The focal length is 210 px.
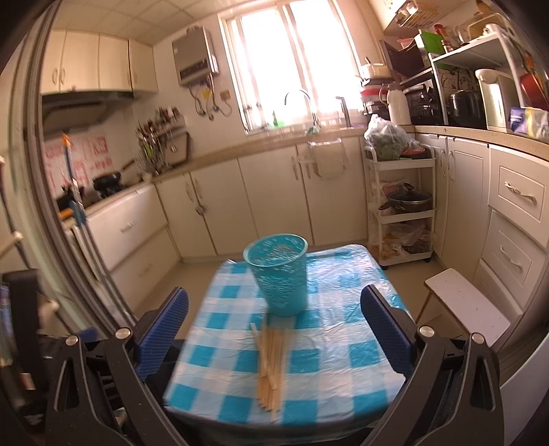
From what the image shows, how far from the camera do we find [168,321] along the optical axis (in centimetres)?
8.7

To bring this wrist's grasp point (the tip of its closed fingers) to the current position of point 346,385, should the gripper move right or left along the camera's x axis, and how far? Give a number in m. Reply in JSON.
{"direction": "right", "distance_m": 0.117}

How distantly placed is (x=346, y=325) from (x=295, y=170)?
97.2 centimetres

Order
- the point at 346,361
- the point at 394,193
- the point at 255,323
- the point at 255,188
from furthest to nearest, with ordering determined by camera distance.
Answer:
the point at 255,188 > the point at 394,193 > the point at 255,323 > the point at 346,361

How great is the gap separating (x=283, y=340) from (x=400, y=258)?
92.9 centimetres

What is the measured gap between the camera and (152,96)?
154.8 centimetres

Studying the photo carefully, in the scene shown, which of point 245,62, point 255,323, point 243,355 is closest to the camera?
point 243,355

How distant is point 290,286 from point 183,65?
1.932 meters

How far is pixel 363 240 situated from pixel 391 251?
282 millimetres

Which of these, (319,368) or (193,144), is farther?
(193,144)

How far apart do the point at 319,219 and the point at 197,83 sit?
1578 mm

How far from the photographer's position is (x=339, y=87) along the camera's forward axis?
1.388 metres

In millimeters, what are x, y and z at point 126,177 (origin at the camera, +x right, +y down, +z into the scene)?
(-1450, -515, 1644)

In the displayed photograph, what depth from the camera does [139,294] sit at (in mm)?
1161

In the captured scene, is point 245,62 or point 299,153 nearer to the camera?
point 299,153

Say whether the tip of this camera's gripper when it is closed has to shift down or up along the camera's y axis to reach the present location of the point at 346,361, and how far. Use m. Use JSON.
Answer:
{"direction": "down", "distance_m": 0.197}

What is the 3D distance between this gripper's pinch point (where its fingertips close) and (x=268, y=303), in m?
0.359

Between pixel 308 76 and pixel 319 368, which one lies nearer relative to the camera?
pixel 319 368

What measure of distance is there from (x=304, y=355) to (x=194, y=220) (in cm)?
132.7

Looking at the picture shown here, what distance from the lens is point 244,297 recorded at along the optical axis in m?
0.547

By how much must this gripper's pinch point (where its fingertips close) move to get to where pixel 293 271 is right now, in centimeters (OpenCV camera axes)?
(3.6, 4.4, 27.0)

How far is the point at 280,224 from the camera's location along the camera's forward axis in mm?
1364

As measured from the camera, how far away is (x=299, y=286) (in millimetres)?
422

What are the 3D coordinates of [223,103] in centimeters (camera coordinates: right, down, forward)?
(-43.9, -109.3, 154.6)

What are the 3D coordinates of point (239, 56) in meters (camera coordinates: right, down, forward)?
(-0.314, -1.552, 1.390)

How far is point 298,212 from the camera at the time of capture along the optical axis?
1306 mm

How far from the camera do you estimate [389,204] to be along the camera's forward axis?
902mm
